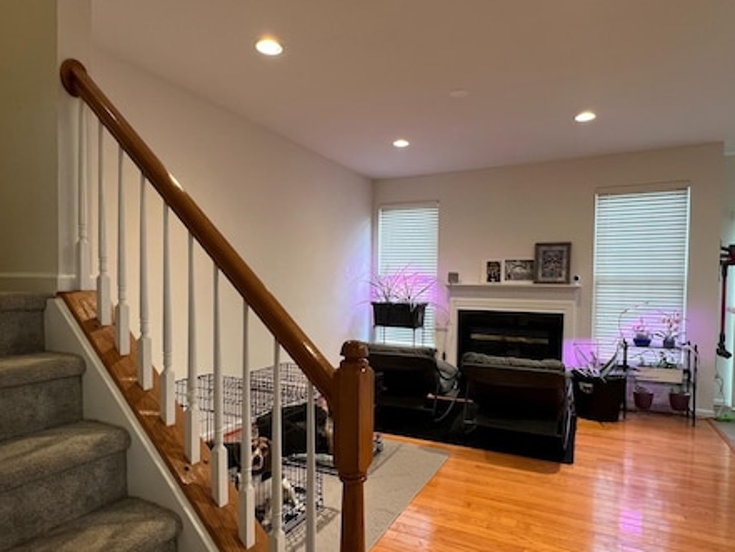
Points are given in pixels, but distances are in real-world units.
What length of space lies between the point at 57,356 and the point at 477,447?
10.0 ft

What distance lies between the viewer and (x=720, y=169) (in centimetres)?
463

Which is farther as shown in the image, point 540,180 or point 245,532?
point 540,180

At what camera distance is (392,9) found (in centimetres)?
249

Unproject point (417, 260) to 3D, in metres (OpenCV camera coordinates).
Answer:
(0.70, -0.19, 6.20)

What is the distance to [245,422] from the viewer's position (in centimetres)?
122

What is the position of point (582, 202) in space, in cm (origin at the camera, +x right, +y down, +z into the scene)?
(252, -84, 525)

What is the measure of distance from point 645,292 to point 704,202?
107 centimetres

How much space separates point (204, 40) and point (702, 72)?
3.33 m

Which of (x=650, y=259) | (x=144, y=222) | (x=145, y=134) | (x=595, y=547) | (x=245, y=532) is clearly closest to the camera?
(x=245, y=532)

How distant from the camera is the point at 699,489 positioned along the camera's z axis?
112 inches

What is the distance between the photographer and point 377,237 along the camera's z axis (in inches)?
254

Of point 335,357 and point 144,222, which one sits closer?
point 144,222

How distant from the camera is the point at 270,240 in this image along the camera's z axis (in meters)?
4.51

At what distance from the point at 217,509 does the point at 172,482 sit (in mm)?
158

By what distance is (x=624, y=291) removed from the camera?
507cm

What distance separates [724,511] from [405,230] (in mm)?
4526

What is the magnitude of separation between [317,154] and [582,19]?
10.6 ft

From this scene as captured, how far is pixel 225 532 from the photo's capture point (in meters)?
1.23

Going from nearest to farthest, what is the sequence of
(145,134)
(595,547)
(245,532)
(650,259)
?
(245,532)
(595,547)
(145,134)
(650,259)

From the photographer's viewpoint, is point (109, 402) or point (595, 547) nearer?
point (109, 402)

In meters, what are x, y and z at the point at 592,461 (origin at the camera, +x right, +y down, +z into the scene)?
(1.72, 1.42, 3.32)

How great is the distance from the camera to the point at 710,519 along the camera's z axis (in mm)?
2477
